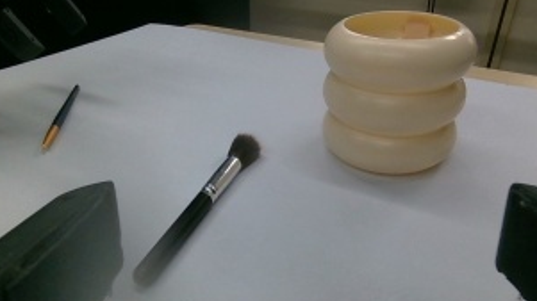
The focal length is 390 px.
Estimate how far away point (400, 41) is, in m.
0.240
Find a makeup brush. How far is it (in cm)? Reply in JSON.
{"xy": [245, 146], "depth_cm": 30.4}
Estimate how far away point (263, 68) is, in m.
0.490
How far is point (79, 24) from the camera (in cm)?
41.4
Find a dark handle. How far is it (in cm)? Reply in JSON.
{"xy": [148, 271], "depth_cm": 21.6}
